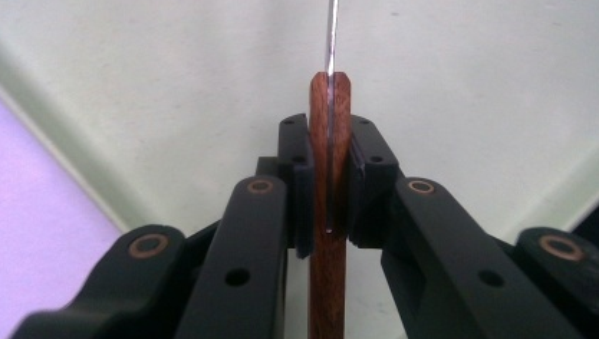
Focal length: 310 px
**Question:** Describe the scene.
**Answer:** A black gripper holds a brown wooden handle with a thin strip of metal set into it. Behind it is a plain pale surface with raised edges. A patch of light purple shows at the left.

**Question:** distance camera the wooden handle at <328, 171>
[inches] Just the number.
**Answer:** 3.3

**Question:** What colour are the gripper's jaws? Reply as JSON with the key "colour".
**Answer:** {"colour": "black"}

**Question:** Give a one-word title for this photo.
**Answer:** Grip

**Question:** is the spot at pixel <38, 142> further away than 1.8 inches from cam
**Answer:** yes

